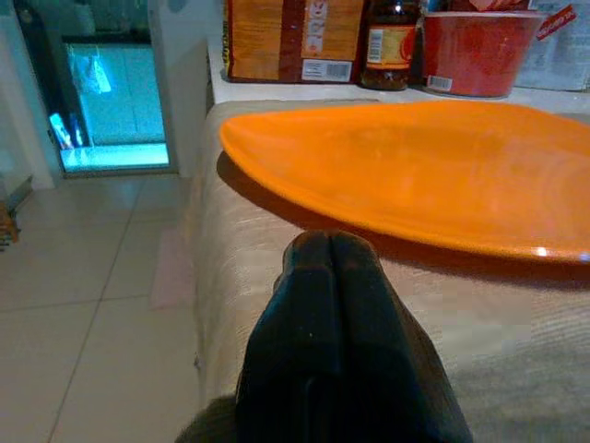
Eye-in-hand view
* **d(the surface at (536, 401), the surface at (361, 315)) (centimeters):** 6.8
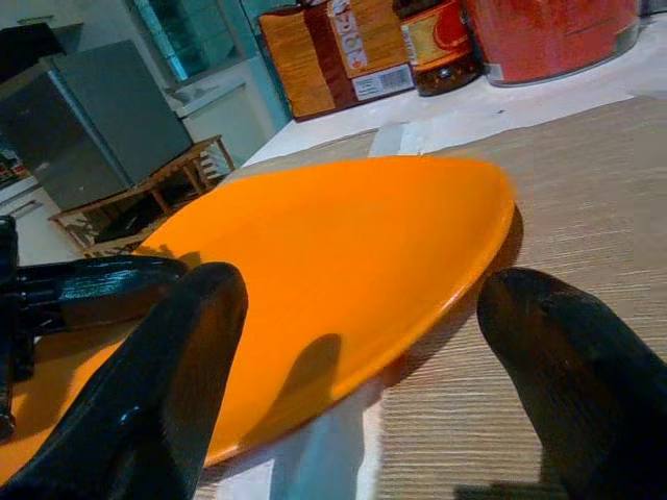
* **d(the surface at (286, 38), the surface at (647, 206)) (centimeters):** 42.6
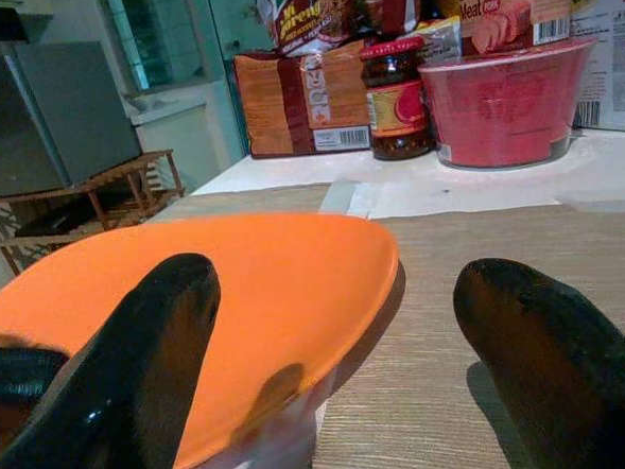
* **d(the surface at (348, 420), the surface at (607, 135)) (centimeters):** 38.2
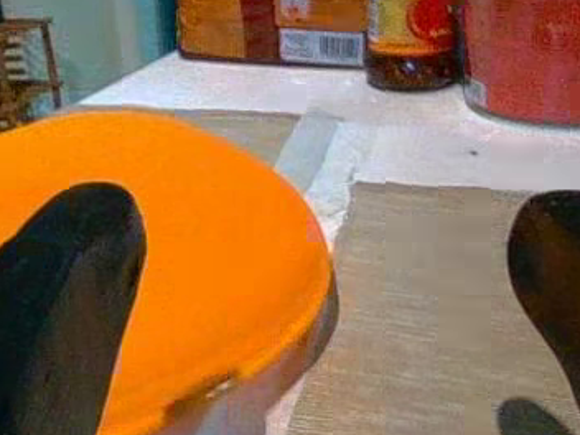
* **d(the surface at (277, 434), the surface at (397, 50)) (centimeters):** 31.3
